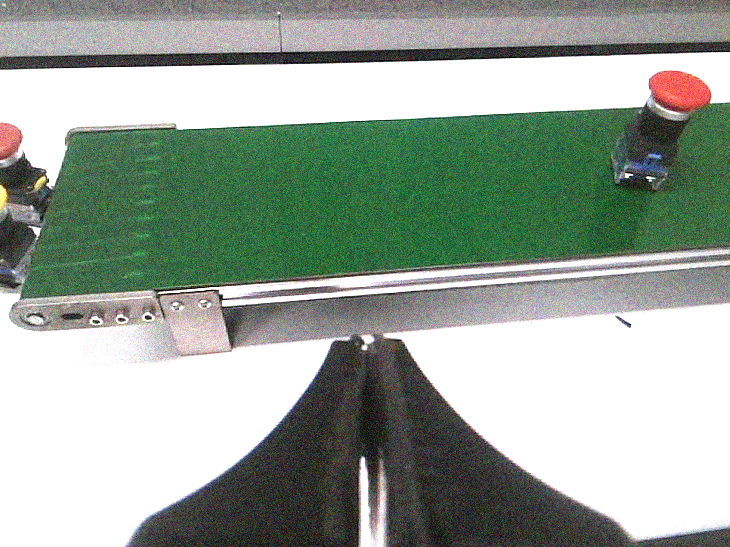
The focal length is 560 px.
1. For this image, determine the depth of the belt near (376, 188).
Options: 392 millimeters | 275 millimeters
392 millimeters
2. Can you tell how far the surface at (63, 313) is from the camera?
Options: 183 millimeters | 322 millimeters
322 millimeters
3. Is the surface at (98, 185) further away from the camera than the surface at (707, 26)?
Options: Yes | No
No
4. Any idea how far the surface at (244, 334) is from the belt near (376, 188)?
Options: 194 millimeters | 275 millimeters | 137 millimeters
137 millimeters
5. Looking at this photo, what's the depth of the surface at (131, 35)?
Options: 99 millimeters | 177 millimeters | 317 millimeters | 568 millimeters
568 millimeters
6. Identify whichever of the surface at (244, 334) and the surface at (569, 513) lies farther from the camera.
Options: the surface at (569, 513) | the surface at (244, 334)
the surface at (244, 334)
